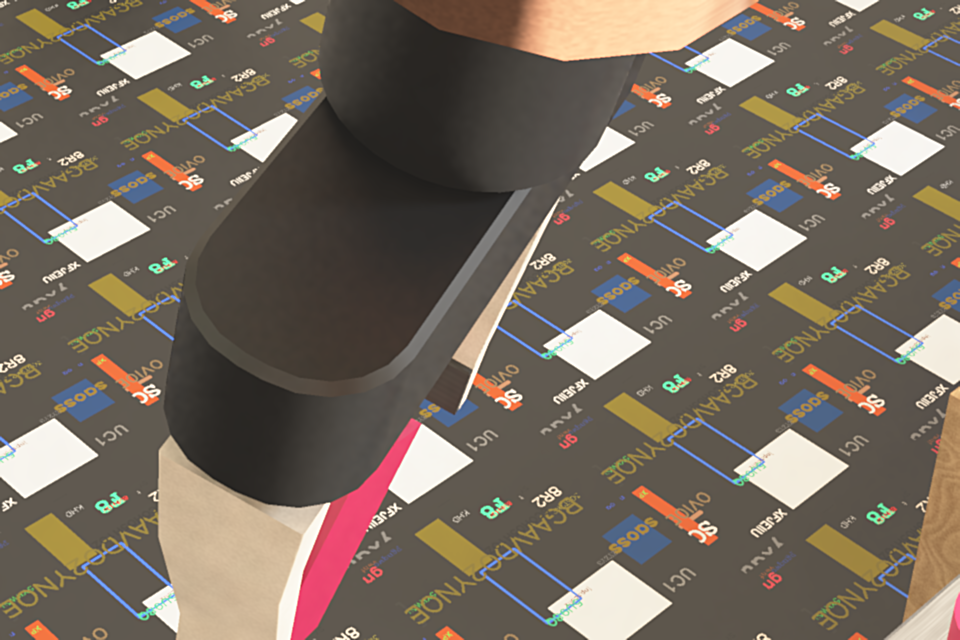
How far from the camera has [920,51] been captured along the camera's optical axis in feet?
8.741

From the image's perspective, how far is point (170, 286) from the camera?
227.2 cm

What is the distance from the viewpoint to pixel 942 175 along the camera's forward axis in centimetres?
244.8

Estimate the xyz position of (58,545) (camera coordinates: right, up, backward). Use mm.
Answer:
(-409, -219, -1962)

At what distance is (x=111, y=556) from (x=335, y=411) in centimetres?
167.6

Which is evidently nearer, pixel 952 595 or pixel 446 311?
pixel 446 311

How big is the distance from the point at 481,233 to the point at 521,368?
5.997 feet

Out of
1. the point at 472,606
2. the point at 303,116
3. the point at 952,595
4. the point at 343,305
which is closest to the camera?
the point at 343,305

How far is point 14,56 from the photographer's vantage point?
8.661 ft

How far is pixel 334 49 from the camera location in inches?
13.43

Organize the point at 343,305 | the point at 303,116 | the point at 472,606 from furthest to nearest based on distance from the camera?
the point at 472,606 → the point at 303,116 → the point at 343,305

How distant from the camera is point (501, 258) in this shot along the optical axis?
364mm

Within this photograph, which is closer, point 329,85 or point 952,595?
point 329,85

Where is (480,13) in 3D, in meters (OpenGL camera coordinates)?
(0.000, 0.044, -0.290)

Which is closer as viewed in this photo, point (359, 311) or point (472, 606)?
point (359, 311)

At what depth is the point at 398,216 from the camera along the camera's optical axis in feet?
1.117

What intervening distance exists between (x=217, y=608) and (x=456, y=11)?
0.539ft

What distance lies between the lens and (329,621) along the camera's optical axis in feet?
6.197

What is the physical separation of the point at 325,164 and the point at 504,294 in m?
0.138

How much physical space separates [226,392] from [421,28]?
66 mm

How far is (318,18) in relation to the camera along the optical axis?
8.917 feet

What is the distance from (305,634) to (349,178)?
0.657 ft

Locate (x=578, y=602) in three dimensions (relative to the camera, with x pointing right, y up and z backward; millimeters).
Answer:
(93, -267, -1909)
